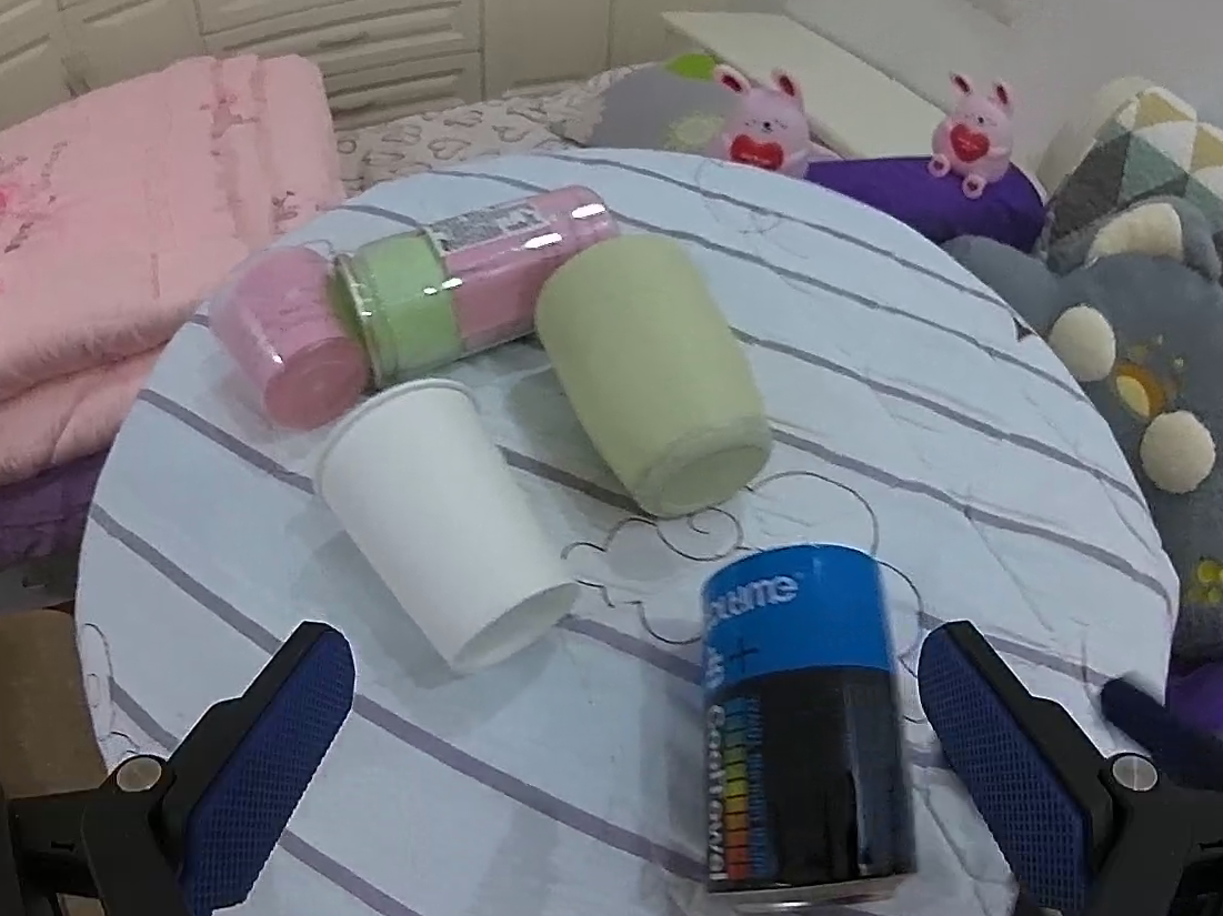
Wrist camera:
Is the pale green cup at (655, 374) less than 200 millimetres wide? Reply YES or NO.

YES

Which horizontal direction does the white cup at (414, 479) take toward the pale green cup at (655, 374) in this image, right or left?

right

